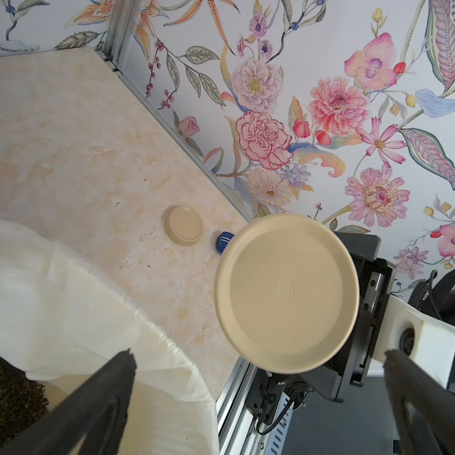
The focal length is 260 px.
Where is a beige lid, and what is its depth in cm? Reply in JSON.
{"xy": [286, 283], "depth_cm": 13.7}
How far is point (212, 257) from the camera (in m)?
0.59
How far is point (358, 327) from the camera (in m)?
0.20
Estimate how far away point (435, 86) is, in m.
0.45
